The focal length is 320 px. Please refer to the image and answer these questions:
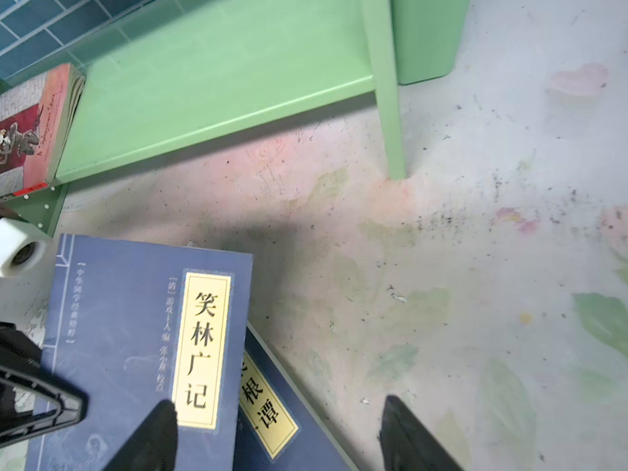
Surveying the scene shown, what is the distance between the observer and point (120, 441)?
0.170 meters

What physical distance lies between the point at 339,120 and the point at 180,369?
278 millimetres

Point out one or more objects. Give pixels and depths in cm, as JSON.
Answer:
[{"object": "green bin", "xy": [435, 6], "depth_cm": 26.5}]

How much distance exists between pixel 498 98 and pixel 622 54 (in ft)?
0.296

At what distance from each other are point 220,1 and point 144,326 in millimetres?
271

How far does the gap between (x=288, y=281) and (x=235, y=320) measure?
118 mm

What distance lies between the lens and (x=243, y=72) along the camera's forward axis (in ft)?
0.767

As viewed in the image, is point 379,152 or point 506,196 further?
point 379,152

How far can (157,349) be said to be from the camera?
0.578 ft

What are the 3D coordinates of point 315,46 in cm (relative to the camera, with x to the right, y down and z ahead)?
(0.0, -12.2, 22.0)

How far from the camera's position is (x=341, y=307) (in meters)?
0.278

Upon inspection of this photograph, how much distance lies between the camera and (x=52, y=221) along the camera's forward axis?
42.9cm

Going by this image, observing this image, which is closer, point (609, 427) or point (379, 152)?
point (609, 427)

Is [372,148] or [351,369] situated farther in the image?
[372,148]

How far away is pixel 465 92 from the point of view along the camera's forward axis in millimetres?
320

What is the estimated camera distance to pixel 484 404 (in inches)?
9.06

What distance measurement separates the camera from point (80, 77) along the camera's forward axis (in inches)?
11.82

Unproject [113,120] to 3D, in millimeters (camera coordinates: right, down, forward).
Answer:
(-180, -96, 262)
